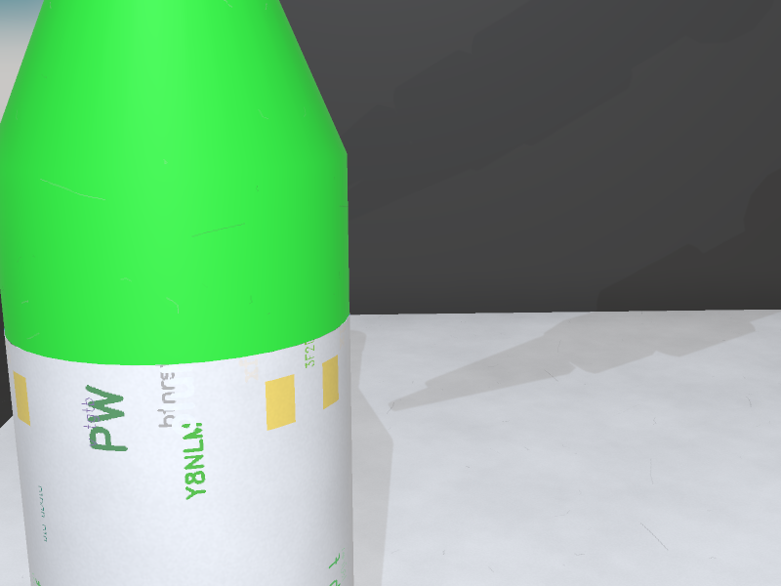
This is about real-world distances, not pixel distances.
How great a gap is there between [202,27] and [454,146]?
60.3 cm

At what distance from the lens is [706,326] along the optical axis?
0.76m

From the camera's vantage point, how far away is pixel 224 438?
180mm

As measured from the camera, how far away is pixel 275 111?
7.02 inches

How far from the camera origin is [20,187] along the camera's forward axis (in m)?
0.17

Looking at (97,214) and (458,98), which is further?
(458,98)

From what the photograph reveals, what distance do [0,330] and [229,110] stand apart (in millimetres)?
3531

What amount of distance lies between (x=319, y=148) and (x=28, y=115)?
2.19 inches

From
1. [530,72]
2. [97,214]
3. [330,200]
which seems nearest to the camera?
[97,214]

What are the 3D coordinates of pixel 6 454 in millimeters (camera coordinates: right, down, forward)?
(-211, 89, 507)

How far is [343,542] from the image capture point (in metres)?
0.21

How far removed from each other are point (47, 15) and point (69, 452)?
0.281ft

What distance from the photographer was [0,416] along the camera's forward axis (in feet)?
8.37

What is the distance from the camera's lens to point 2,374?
9.536 ft

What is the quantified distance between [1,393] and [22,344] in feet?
9.15

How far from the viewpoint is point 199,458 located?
179mm

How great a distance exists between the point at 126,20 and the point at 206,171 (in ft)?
0.11

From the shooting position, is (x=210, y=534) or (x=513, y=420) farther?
(x=513, y=420)

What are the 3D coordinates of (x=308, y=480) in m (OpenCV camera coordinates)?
(-0.017, 0.040, 0.195)

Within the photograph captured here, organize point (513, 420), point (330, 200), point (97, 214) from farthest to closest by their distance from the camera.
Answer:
point (513, 420) → point (330, 200) → point (97, 214)

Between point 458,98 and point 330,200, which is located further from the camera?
point 458,98

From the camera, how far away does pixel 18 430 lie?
194mm

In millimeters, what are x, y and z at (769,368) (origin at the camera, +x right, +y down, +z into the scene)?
(267, 53, 648)
